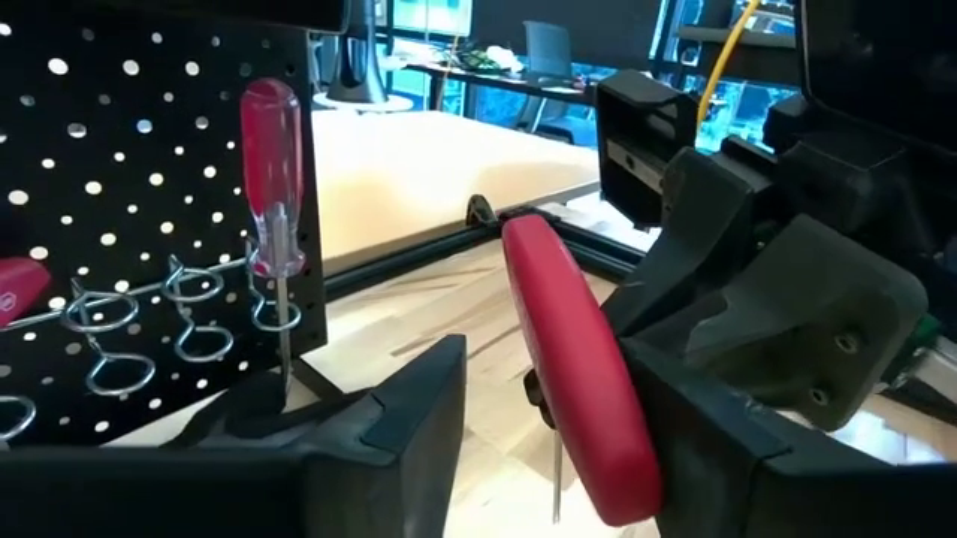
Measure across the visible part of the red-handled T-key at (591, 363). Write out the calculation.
Physical size ≈ 1.7 cm
Endpoints: (540, 383), (620, 353)
Apparent size = √((620 − 540)² + (383 − 353)²) = 85 px
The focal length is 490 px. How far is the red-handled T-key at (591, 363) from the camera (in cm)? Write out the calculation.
Distance from the camera = focal length × physical size / apparent size = 490 × 1.7 / 85 = 9.8 cm
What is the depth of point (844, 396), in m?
0.12
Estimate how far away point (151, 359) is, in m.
0.26
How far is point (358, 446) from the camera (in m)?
0.06
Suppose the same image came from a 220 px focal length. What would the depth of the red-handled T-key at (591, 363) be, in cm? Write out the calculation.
Distance from the camera = focal length × physical size / apparent size = 220 × 1.7 / 85 = 4.4 cm
